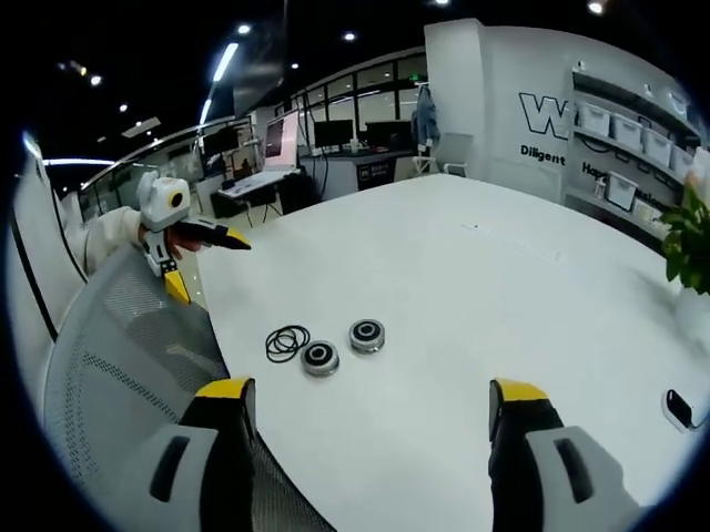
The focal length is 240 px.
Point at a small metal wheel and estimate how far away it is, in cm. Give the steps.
Location: (366, 331)
Edges: (350, 336), (384, 336)
Size in the image = 384 - 350 = 34 px
True size: about 3.9 cm
Distance = focal length * true size / size in the image = 240 * 3.9 / 34 = 27.5 cm
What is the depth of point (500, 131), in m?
1.850
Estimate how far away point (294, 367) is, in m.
0.247
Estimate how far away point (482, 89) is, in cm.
162.3
